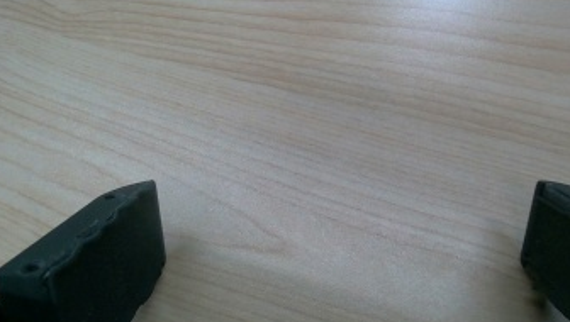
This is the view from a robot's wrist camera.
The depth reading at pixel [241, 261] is 10 centimetres.
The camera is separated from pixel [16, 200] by 11 centimetres.
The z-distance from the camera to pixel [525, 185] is 10 centimetres.
